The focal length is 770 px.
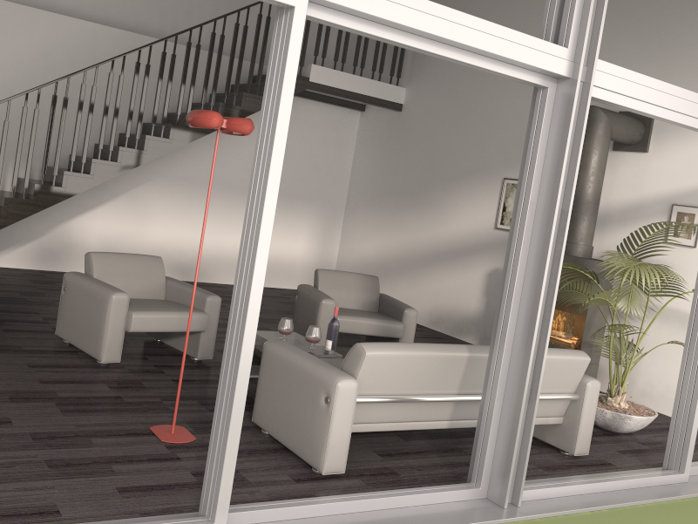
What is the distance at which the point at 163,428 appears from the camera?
4359 mm

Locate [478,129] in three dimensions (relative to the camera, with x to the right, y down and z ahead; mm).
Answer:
(1538, -1571, 9137)

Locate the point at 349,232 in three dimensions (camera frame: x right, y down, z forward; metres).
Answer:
(0.00, -0.43, 11.20)

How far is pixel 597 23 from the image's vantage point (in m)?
3.88

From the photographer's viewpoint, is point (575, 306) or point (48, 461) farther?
point (575, 306)

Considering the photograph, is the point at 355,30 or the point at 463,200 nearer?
the point at 355,30

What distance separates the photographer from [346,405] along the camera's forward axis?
4.01m

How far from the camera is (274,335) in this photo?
18.9 feet

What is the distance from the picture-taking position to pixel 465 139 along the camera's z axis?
931 centimetres

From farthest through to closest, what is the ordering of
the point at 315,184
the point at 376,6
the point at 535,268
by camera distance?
the point at 315,184
the point at 535,268
the point at 376,6

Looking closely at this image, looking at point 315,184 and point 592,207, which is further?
point 315,184

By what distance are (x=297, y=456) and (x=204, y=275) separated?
20.5ft

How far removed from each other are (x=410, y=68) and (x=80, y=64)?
425cm

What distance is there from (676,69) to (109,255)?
5269 millimetres

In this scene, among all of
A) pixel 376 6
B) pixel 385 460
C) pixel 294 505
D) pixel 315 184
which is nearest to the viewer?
pixel 376 6

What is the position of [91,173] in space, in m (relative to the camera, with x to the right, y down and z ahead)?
(-2.79, -0.96, 8.25)

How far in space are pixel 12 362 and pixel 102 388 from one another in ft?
2.42

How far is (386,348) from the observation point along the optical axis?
163 inches

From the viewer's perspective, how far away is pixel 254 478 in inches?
154

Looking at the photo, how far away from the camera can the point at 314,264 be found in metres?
11.2

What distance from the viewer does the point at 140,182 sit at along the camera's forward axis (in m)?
9.58

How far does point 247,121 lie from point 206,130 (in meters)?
5.03

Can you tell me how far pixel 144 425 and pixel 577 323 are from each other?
14.7 ft
